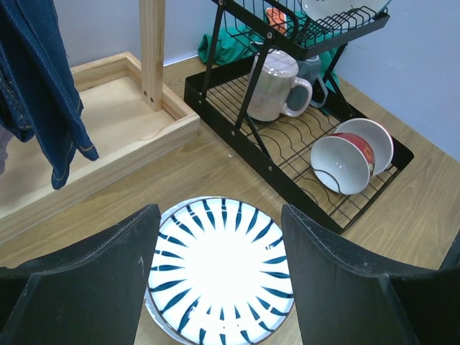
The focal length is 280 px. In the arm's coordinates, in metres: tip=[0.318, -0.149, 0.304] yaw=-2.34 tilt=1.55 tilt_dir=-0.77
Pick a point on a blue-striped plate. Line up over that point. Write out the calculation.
Blue-striped plate: pixel (221, 289)
Spot straight below the gripper: (187, 314)
Error right in the image: about 0.039 m
Error up in the image: about 0.033 m
Image right, in the arm's axes = (cos(yaw), sin(yaw)) = (cos(-2.34), sin(-2.34)) = (-0.696, -0.718)
Image up, in the arm's axes = (-sin(yaw), cos(yaw)) = (0.718, -0.696)
Move = error right * image right + error up * image up = 0.039 * (-0.696, -0.718) + 0.033 * (0.718, -0.696) = (-0.003, -0.051) m
New position = tip + move = (0.318, -0.149) + (-0.003, -0.051) = (0.315, -0.200) m
Length of the move = sqrt((-0.003)^2 + (-0.051)^2) = 0.051 m
Lined up already (within 0.02 m)? 0.051 >= 0.02, so no
